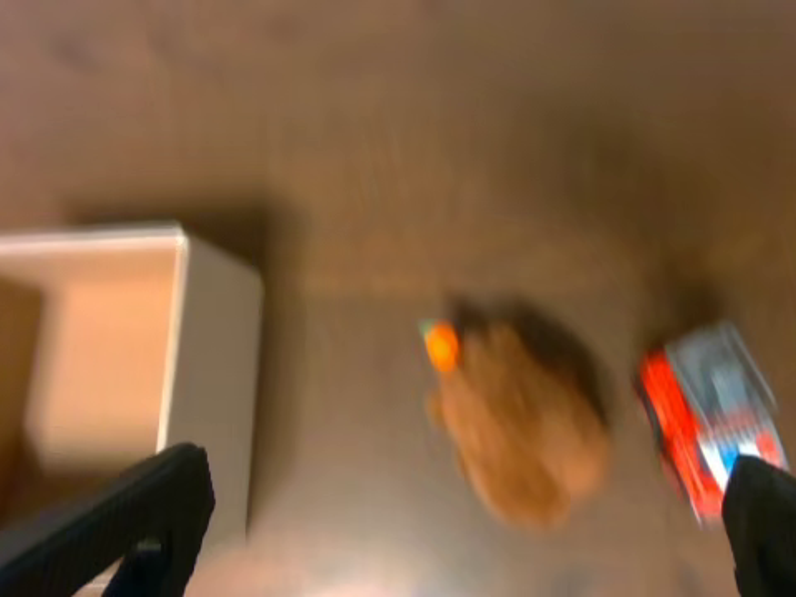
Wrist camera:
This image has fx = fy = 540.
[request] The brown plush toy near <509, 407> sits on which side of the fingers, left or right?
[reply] From what I can see, right.
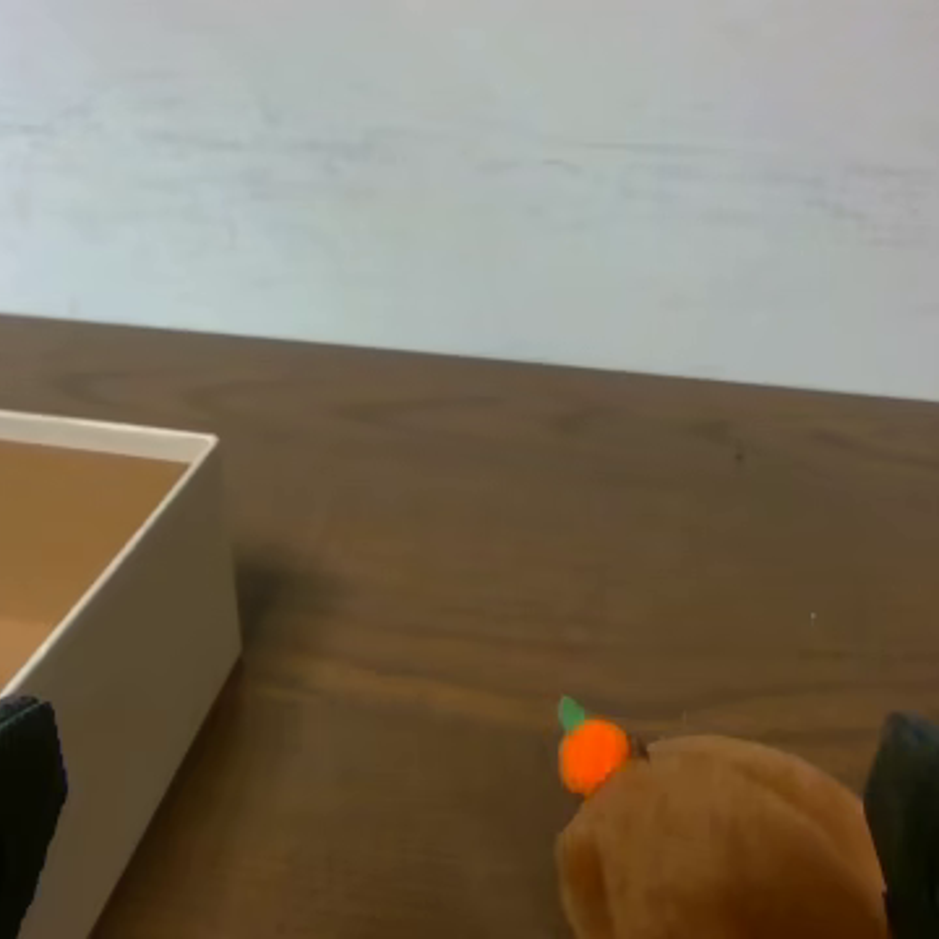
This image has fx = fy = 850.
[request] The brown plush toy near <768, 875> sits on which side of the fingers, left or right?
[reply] From what I can see, right.
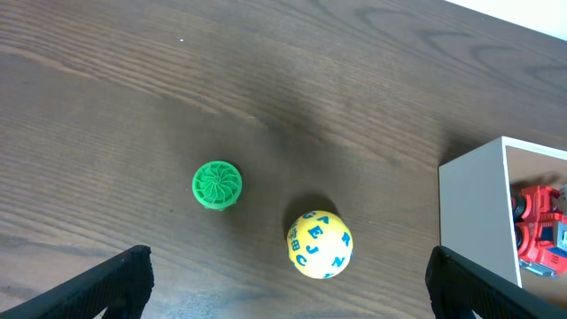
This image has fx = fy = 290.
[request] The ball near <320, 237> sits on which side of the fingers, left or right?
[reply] From what I can see, right.
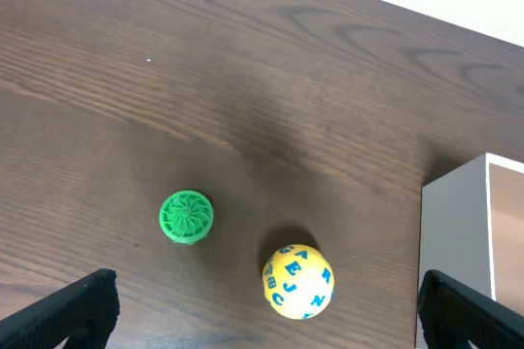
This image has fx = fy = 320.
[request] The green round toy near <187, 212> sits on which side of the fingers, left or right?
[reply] From what I can see, left.
